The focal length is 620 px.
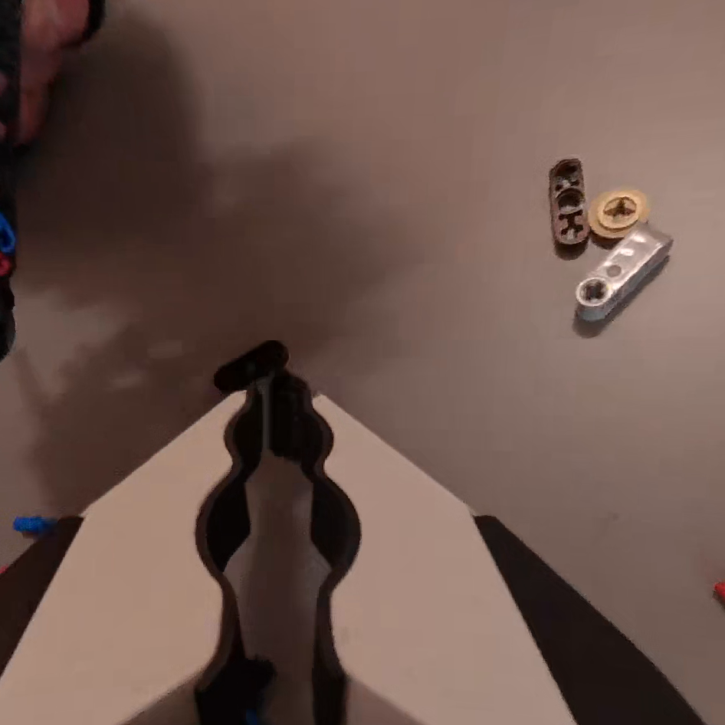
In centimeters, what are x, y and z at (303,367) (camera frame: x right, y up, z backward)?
(-1.8, -0.3, -17.7)

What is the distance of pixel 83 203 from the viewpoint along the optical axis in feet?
0.76

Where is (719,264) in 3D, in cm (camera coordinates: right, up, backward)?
(7.6, 1.9, -15.3)

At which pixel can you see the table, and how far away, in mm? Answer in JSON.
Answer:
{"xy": [460, 437], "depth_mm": 156}

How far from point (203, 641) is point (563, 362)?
0.371 ft

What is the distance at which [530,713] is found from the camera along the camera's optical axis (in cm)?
6.5

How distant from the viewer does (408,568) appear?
0.08m

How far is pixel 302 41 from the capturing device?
0.721 feet

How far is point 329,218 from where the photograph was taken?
0.19 m

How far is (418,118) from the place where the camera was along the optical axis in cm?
19.4

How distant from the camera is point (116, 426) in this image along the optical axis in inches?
7.49

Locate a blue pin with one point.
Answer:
[31,523]

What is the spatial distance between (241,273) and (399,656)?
146 millimetres

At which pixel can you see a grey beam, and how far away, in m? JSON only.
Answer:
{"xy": [623, 270], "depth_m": 0.151}

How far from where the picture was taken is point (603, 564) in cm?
13.6
